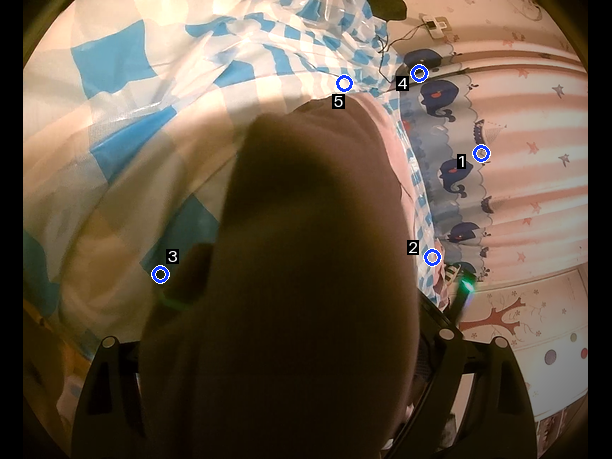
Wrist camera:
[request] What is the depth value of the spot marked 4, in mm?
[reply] In camera coordinates, the spot marked 4 has a depth of 731 millimeters.
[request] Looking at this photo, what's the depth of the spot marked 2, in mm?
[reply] The camera sees the spot marked 2 at a depth of 964 millimeters.
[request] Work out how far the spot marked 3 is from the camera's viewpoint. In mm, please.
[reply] The spot marked 3 appears at a camera distance of 96 millimeters.
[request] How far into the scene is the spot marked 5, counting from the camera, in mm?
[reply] The distance from the camera to the spot marked 5 is 444 millimeters.
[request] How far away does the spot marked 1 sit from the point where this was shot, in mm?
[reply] The estimated depth of the spot marked 1 from the camera is 829 millimeters.
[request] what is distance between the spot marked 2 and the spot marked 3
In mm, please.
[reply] The estimated distance from the spot marked 3 to the spot marked 2 is 1138 millimeters.
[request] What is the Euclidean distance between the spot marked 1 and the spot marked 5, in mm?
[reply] The Euclidean distance from the spot marked 1 to the spot marked 5 measures 949 millimeters.
